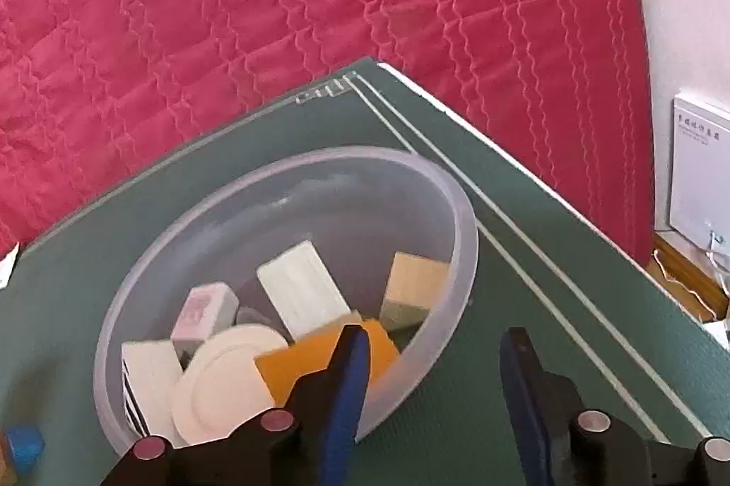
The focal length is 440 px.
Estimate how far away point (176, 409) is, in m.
0.159
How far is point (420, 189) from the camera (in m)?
0.243
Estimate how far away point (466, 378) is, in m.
0.174
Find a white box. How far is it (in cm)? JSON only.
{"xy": [208, 311], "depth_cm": 21.1}
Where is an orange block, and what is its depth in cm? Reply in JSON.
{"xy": [307, 356], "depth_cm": 13.9}
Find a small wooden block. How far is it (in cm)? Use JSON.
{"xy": [416, 280], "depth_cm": 19.5}
